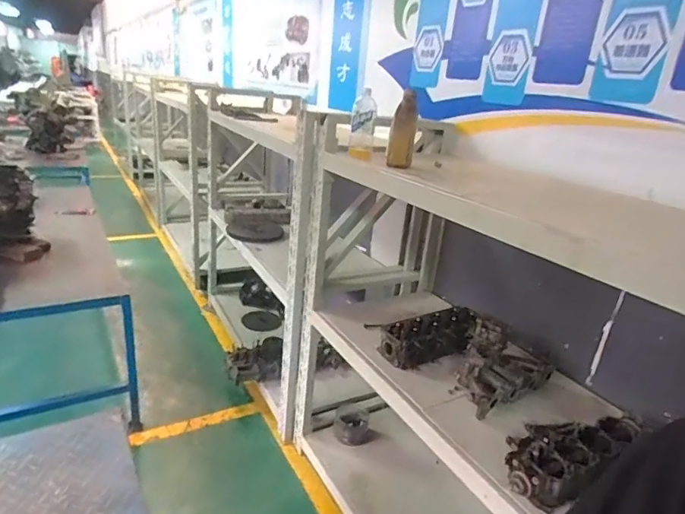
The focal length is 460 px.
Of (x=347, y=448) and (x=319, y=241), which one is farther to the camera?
(x=347, y=448)

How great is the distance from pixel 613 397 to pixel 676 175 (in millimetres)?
672

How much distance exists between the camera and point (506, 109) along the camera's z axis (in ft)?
5.163

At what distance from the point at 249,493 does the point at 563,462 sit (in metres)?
1.313

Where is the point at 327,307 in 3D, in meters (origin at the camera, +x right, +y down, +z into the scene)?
(-0.060, 0.205, 1.850)

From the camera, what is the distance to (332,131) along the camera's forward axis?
5.242ft

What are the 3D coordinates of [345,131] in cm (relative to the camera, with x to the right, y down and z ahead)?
(1.2, -43.3, 157.4)

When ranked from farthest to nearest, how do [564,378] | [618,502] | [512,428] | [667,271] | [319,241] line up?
[319,241], [564,378], [512,428], [667,271], [618,502]

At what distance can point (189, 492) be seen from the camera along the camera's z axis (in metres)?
1.834

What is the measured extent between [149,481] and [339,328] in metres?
1.000

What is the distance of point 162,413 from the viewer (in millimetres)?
2206

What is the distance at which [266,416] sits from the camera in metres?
2.233

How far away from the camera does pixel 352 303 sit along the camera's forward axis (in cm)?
189.3

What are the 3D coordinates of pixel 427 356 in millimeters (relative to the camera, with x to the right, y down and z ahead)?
(284, 335, 1534)

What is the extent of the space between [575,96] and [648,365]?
82.1 cm

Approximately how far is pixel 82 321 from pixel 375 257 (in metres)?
1.613

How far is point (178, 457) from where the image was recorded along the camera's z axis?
6.563 ft

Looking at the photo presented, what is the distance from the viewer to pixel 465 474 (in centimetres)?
114.3

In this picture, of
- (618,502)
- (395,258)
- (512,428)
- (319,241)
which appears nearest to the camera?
(618,502)

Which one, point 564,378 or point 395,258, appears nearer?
point 564,378

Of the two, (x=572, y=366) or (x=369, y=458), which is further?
(x=369, y=458)

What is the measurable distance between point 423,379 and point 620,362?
1.921 feet

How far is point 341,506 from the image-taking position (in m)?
1.754
